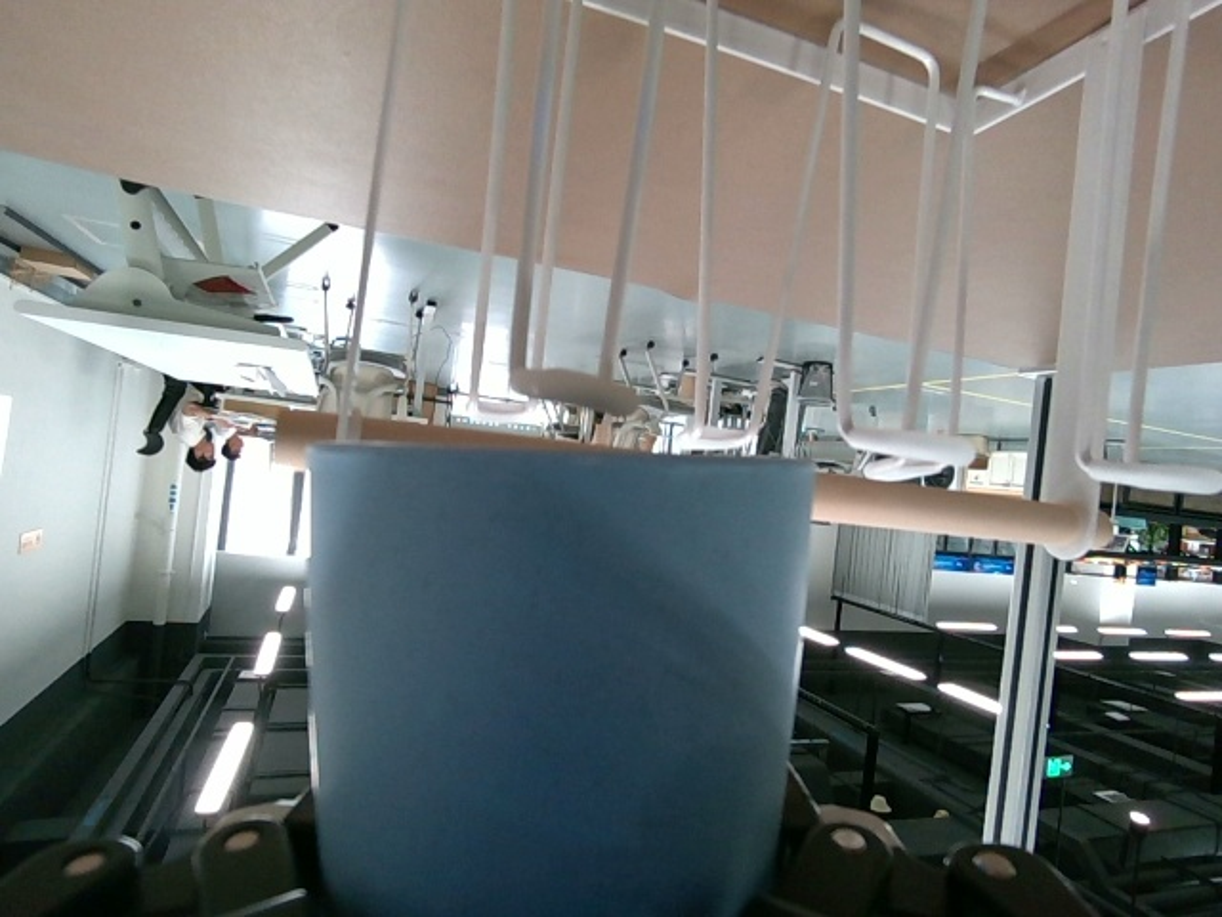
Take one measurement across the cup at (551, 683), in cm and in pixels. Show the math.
Physical span ≈ 6.5 cm
Endpoints: (310, 680), (795, 687)
Span in pixels = √((795 - 310)² + (687 - 680)²) = 485 px
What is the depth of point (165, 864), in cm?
10.5
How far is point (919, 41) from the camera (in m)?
0.263
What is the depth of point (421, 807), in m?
0.091
